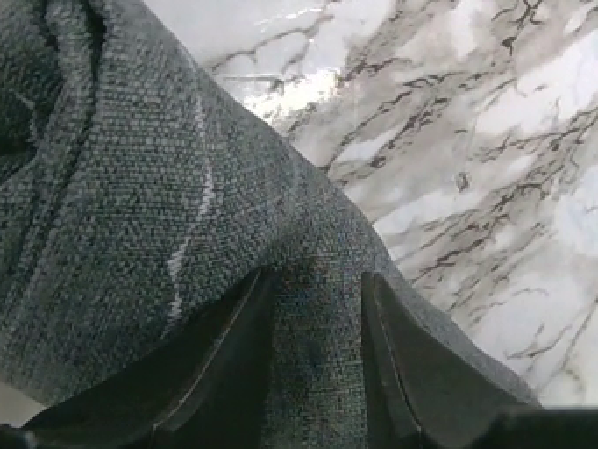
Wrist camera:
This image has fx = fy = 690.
Q: Please tell me the depth of the point at column 432, row 23 as seen from the camera. I need it in centimeters.
A: 18.0 centimetres
Q: closer to camera: the point at column 183, row 218 or the point at column 225, row 67?
A: The point at column 183, row 218
Q: I'm trying to figure out if the point at column 293, row 341 or the point at column 118, row 27 is closer to the camera. Which?
A: The point at column 118, row 27
